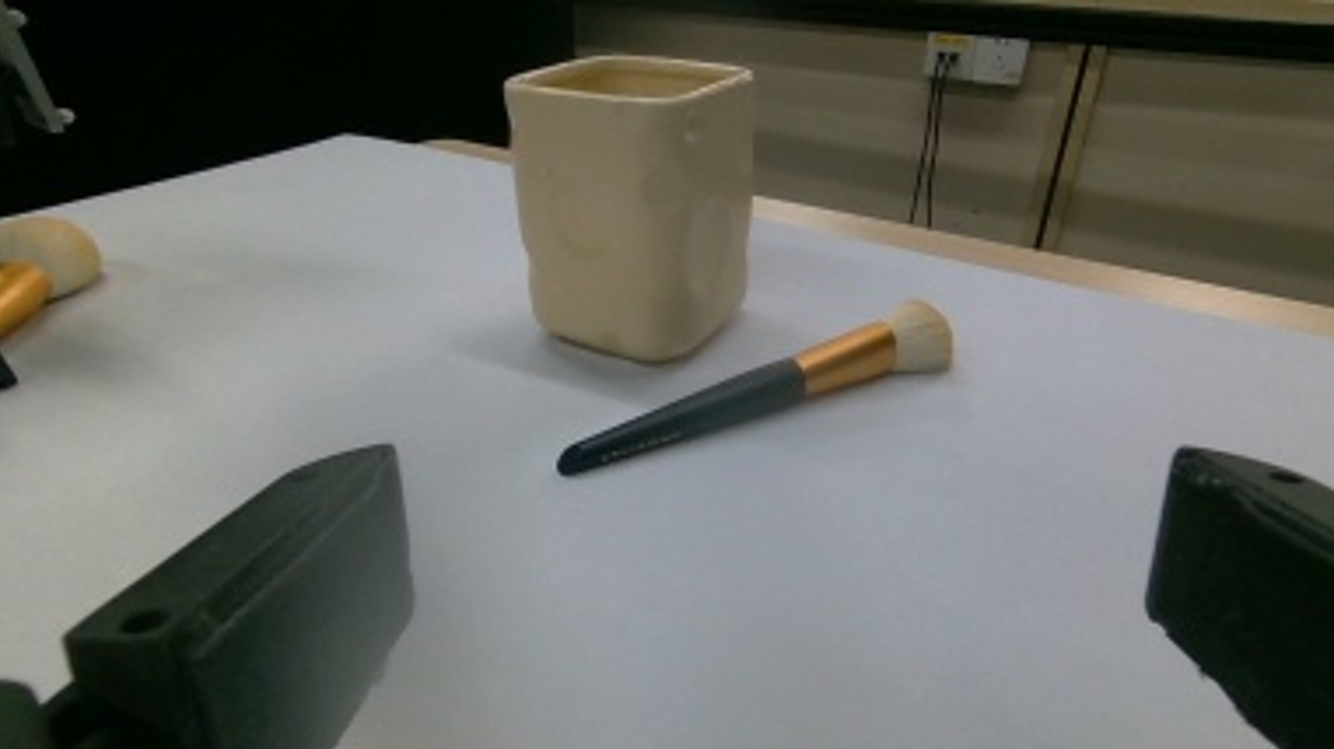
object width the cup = 9.4 centimetres.
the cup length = 13.6 centimetres.
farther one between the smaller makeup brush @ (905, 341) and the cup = The smaller makeup brush.
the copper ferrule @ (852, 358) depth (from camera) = 30.4 centimetres.
